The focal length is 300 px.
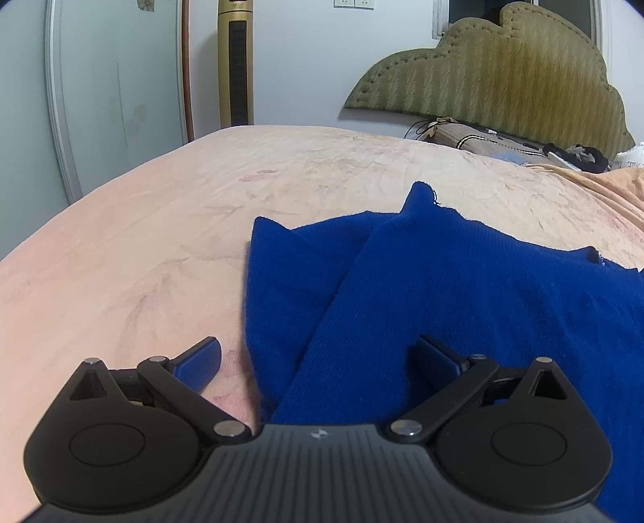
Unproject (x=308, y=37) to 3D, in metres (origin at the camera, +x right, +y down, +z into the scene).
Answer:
(-0.046, -0.996, 1.022)

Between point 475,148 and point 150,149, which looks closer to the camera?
point 475,148

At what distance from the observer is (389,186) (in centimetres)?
33.6

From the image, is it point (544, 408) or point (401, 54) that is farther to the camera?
point (401, 54)

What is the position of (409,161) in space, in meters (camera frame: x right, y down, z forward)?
(0.140, -0.164, 0.431)

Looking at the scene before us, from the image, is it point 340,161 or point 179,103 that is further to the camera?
point 179,103

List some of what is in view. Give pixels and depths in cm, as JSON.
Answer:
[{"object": "bare peach floral bedsheet", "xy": [161, 225], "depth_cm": 24.1}, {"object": "deep blue knitted sweater", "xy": [463, 289], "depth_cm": 17.3}]

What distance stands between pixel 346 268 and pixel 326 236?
1.58 inches

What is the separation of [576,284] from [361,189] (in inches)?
9.57

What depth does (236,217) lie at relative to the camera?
0.842ft

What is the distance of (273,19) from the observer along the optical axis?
3.189 ft

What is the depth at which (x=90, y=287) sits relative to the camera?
17.1 cm

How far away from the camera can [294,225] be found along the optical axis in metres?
0.25

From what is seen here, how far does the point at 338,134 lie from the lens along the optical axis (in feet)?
1.81

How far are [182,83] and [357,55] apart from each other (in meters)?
0.80

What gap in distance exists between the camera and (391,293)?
164 millimetres

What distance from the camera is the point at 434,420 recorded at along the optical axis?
62 mm

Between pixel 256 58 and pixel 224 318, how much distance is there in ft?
4.42
